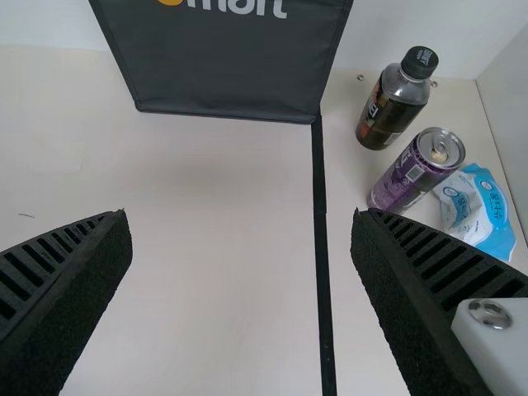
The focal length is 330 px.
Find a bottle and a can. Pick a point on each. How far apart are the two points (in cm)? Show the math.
Bottle: pixel (400, 92), depth ≈ 42.1 cm
Can: pixel (435, 153), depth ≈ 35.3 cm
Gap in the image plane ≈ 8.8 cm
Depth gap = 42.1 - 35.3 = 6.8 cm
Distance = sqrt(gap in the image plane^2 + depth gap^2) = sqrt(8.8^2 + 6.8^2) = 11.1 cm
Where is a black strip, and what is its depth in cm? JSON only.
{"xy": [318, 153], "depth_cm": 52.1}
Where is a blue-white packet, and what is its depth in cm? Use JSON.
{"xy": [473, 206], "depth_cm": 42.5}
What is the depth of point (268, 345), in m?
0.395
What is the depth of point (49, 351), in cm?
6.9
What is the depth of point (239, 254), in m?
0.441
